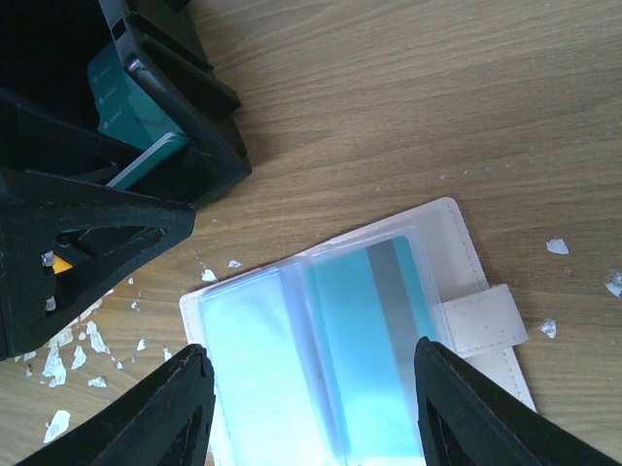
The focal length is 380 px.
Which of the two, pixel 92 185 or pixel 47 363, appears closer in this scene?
pixel 92 185

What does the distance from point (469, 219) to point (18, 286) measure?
0.536 ft

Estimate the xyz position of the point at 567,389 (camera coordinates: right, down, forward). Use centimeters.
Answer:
(9.4, 5.7, 13.8)

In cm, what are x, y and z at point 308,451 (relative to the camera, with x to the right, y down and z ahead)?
(-0.2, 10.0, 17.4)

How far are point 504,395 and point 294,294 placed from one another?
4.93 inches

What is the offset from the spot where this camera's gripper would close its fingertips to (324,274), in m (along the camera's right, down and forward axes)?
(0.005, -0.015, 0.079)

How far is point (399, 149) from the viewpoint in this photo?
0.17 metres

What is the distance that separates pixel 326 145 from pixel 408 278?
0.08 metres

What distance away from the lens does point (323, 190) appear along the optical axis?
0.19 m

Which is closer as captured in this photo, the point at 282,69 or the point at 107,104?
the point at 282,69

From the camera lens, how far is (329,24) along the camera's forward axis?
19.8cm

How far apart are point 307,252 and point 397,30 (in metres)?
0.12

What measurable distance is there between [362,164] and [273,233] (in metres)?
0.06

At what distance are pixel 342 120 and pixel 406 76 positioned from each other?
0.119 feet

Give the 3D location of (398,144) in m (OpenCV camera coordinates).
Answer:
(0.040, -0.042, 0.176)

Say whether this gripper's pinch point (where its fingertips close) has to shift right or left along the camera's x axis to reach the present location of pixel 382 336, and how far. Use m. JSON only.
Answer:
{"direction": "right", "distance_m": 0.029}

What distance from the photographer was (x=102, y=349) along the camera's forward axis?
257mm

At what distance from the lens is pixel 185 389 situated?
0.264 feet

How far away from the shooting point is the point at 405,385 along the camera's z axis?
0.15 metres

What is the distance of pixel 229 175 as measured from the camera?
0.18 m

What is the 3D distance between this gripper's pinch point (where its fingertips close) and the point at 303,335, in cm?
8.5

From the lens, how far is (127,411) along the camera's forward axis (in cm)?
6.2

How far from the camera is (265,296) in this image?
0.19m

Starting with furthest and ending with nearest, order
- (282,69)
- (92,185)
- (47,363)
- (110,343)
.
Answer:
(47,363) > (110,343) > (282,69) > (92,185)

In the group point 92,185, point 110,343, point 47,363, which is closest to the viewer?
point 92,185

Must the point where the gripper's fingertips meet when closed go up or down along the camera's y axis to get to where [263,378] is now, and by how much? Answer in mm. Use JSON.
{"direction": "down", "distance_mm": 38}

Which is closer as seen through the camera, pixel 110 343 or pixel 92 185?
pixel 92 185
